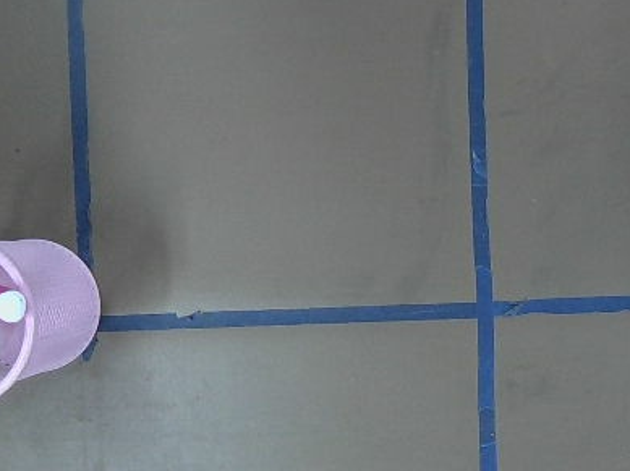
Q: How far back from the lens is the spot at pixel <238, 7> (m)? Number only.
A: 0.473
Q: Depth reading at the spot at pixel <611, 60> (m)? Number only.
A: 0.454
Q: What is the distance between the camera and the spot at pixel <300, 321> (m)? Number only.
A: 0.468
